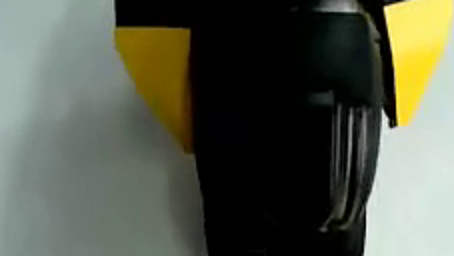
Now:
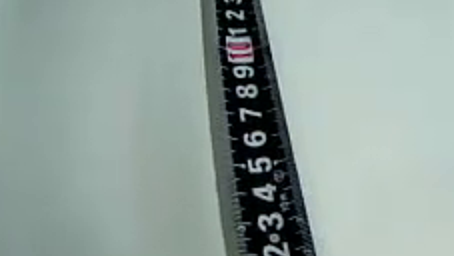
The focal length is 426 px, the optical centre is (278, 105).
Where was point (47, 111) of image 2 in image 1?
out of view
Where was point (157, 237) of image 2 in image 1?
out of view
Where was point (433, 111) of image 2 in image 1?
out of view
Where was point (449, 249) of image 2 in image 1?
out of view
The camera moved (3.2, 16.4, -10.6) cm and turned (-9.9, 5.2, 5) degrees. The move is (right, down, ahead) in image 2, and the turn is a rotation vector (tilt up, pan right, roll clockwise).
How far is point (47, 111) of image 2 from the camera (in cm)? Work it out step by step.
In image 1: out of view, so can't triangulate
Estimated depth ≈ 16.5 cm
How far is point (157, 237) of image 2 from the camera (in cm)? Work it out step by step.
In image 1: out of view, so can't triangulate
Estimated depth ≈ 14.0 cm
